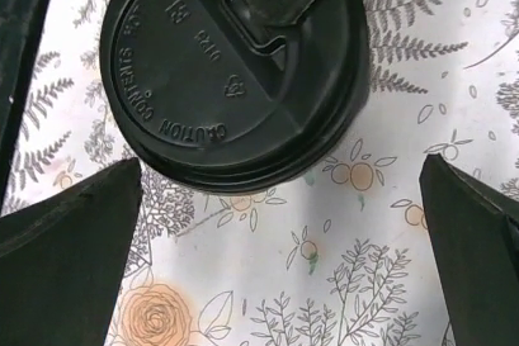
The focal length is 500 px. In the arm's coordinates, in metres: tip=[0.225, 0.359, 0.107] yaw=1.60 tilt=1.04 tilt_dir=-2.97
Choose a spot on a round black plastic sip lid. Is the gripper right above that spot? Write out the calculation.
Round black plastic sip lid: pixel (230, 104)
Spot straight below the gripper: (281, 170)
Gap right in the picture ~ -0.011 m
Gap up in the picture ~ 0.018 m
Picture right, in the arm's axes = (cos(yaw), sin(yaw)) = (cos(1.60), sin(1.60)) = (-0.029, 1.000)
Picture up, in the arm's axes = (-sin(yaw), cos(yaw)) = (-1.000, -0.029)
Move = gap right * picture right + gap up * picture up = -0.011 * (-0.029, 1.000) + 0.018 * (-1.000, -0.029) = (-0.018, -0.012) m
Target = tip + move = (0.225, 0.359) + (-0.018, -0.012) = (0.207, 0.347) m
Length of the move = sqrt((-0.018)**2 + (-0.012)**2) = 0.022 m
Lined up (within 0.02 m)? 0.022 >= 0.02, so no
